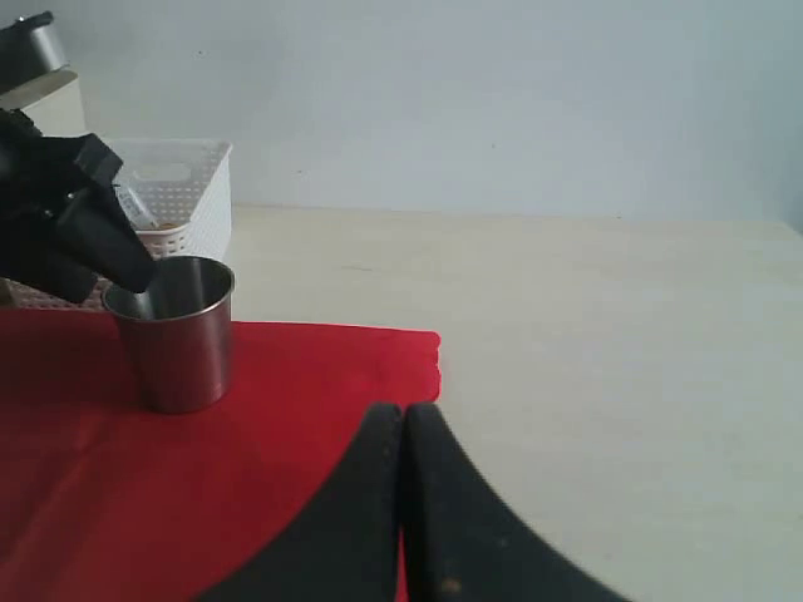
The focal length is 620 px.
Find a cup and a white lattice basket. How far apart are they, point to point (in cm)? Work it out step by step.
Cup: at (173, 326), depth ≈ 35.8 cm
White lattice basket: at (180, 176), depth ≈ 62.9 cm
Gap across the image ≈ 16.0 cm
Depth gap = 62.9 − 35.8 = 27.1 cm
Total distance = √(gap across the image² + depth gap²) = √(16.0² + 27.1²) = 31.5 cm
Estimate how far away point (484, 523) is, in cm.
7.7
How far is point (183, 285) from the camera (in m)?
0.415
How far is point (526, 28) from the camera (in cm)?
58.6
